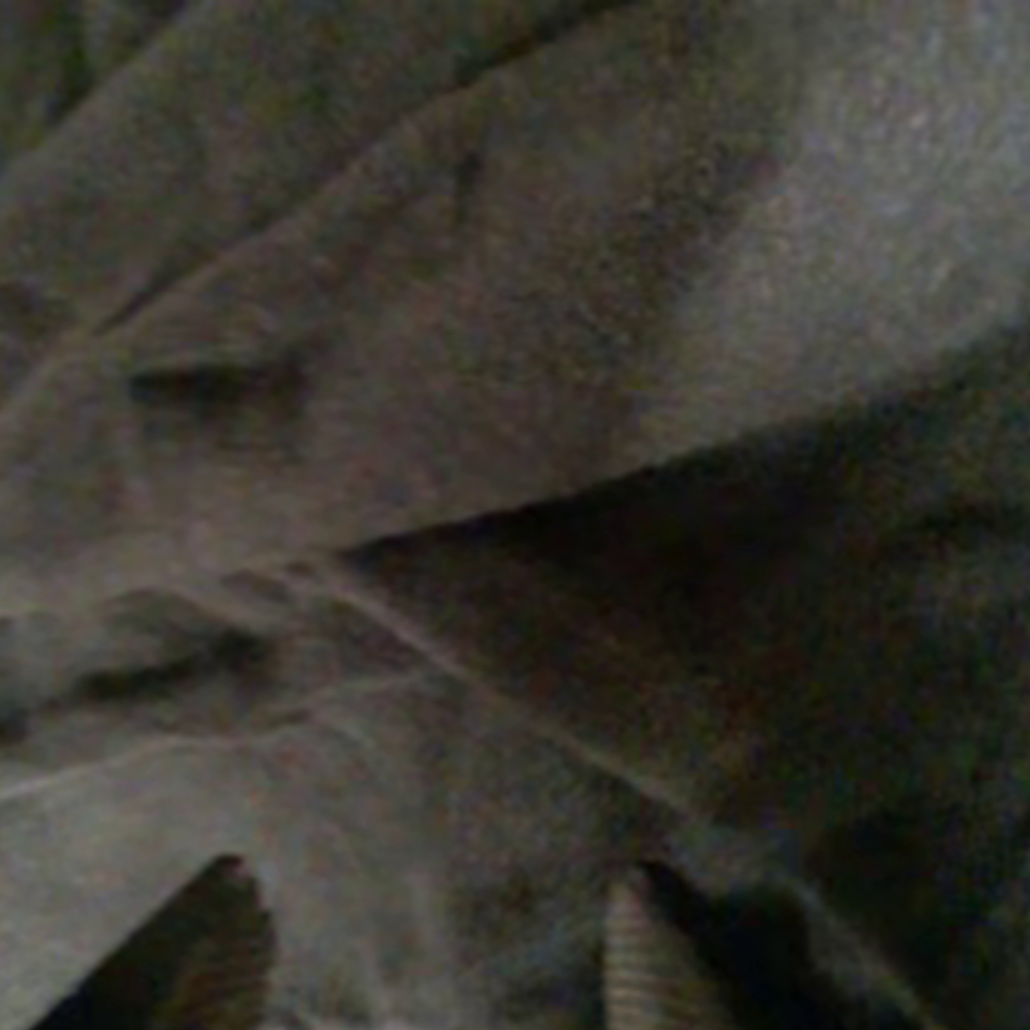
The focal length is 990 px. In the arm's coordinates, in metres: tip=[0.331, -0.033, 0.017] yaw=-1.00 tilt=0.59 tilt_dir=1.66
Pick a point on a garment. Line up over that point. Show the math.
Garment: at (449, 455)
Going straight down, the gripper lands at: (543, 812)
Gap right in the image ≈ -0.008 m
Gap up in the image ≈ 0.042 m
Image right, in the arm's axes = (cos(yaw), sin(yaw)) = (cos(-1.00), sin(-1.00)) = (0.540, -0.841)
Image up, in the arm's axes = (-sin(yaw), cos(yaw)) = (0.841, 0.540)
Move = gap right × image right + gap up × image up = -0.008 × (0.540, -0.841) + 0.042 × (0.841, 0.540) = (0.031, 0.029) m
New position = tip + move = (0.331, -0.033) + (0.031, 0.029) = (0.362, -0.004) m
Length of the move = √(0.031² + 0.029²) = 0.042 m
Already lined up (within 0.02 m)? 0.042 ≥ 0.02, so no
